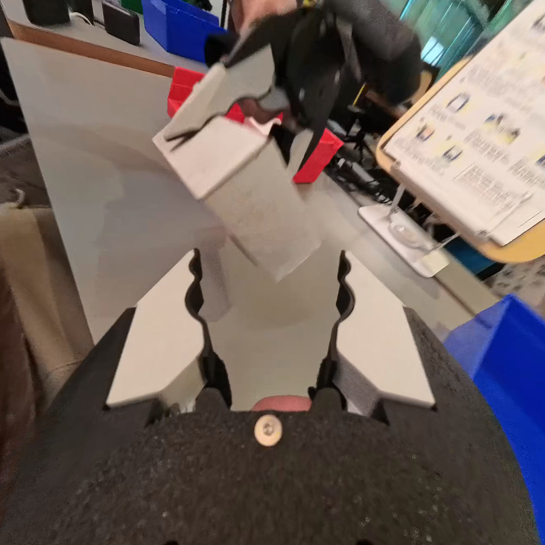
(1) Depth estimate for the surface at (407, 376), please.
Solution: 2.5in.
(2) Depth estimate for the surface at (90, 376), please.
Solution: 2.5in.
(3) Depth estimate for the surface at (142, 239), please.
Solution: 11.1in.
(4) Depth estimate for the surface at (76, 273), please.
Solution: 9.0in.
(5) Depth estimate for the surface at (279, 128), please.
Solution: 9.8in.
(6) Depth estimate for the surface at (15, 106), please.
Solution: 36.5in.
